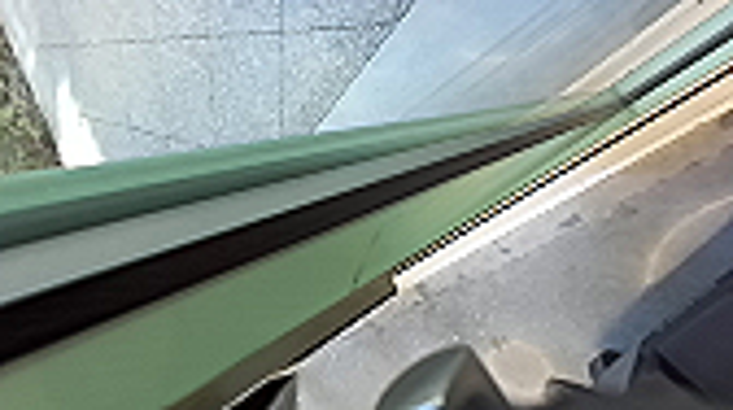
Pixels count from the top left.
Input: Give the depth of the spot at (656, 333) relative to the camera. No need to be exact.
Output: 0.76 m.
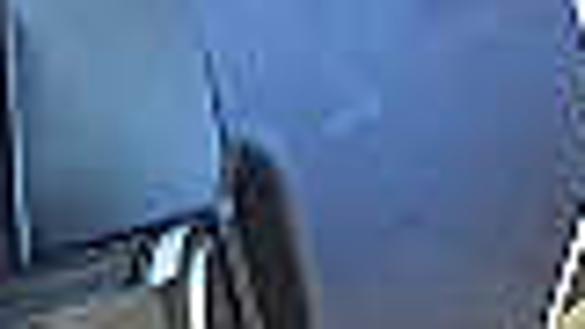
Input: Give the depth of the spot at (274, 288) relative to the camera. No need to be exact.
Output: 0.41 m.
